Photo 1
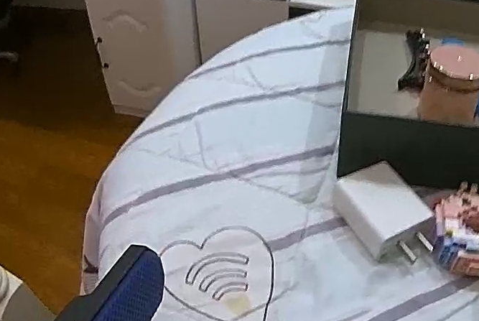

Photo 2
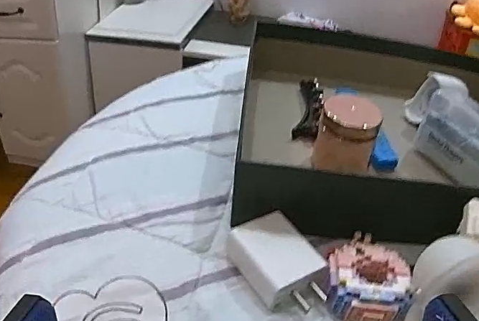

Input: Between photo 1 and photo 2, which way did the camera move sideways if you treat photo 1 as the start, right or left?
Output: right
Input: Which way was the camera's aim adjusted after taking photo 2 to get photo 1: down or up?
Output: down
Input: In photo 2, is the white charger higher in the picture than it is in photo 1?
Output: no
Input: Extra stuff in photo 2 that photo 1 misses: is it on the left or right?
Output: right
